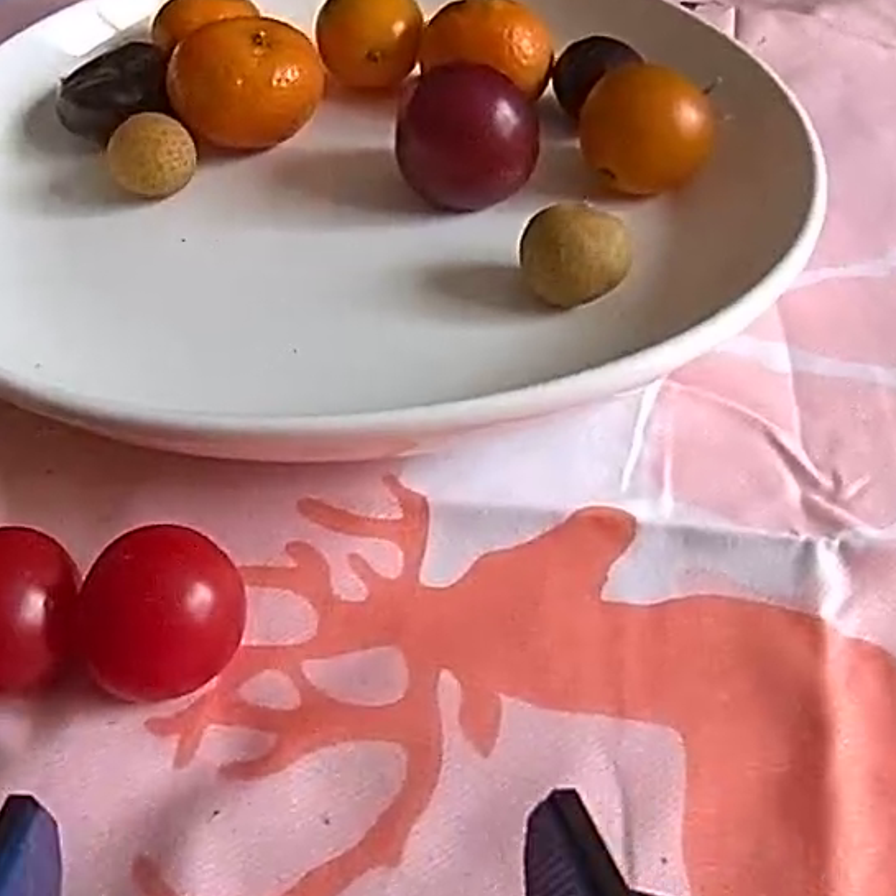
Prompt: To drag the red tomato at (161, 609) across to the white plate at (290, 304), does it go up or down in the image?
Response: up

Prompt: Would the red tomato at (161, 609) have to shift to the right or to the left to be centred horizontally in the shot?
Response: right

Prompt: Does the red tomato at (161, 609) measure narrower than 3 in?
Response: yes

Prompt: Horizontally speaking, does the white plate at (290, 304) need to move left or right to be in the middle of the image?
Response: right

